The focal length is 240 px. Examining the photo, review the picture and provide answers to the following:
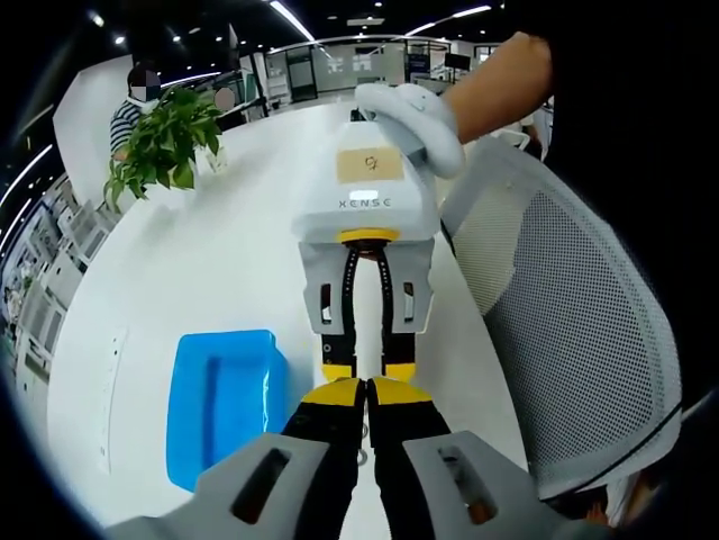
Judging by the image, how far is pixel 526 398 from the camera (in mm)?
189

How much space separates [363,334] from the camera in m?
0.250

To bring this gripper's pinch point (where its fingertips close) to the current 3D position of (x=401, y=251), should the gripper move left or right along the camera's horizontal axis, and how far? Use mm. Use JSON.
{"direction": "right", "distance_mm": 19}

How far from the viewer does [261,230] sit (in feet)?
1.282

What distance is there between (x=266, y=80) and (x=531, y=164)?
22.058 ft

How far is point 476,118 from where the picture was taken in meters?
0.172

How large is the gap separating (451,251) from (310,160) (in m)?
0.466

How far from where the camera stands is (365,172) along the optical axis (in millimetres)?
83

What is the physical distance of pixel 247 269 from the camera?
0.329 meters

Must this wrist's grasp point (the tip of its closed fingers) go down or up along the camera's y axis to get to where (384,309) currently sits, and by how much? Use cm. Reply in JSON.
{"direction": "up", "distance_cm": 3.3}

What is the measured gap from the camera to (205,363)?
0.708ft

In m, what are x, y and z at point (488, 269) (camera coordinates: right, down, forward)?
(0.166, -0.002, 0.291)

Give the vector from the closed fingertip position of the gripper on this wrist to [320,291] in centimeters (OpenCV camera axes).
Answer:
(-3.2, -4.5, 3.7)

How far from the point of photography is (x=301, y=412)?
2.82 inches

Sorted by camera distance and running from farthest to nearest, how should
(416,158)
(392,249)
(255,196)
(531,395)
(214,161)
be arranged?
(214,161)
(255,196)
(531,395)
(392,249)
(416,158)

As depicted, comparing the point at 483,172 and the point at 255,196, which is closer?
the point at 483,172

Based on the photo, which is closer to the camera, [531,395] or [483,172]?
[531,395]

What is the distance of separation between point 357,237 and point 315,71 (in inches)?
259.81

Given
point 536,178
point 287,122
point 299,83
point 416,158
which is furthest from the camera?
point 299,83

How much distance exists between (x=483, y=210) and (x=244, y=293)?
35.7 cm

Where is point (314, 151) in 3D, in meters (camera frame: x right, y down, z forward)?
(-0.154, -0.360, 0.640)

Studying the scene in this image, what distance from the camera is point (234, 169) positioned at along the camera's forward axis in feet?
2.093

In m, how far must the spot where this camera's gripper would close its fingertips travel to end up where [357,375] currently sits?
0.115

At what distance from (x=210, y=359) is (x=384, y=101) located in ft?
0.968

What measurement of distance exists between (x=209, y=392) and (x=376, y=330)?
0.209 metres

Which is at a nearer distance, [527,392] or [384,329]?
[384,329]

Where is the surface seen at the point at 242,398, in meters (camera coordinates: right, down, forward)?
(-0.130, 0.135, 0.201)
